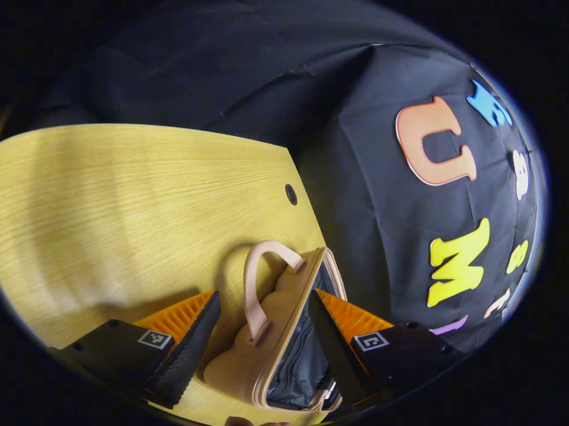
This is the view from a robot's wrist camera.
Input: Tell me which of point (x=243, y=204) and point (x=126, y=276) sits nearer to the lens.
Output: point (x=126, y=276)
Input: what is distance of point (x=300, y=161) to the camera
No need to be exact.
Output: approx. 49 cm
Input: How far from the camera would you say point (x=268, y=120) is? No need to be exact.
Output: approx. 46 cm
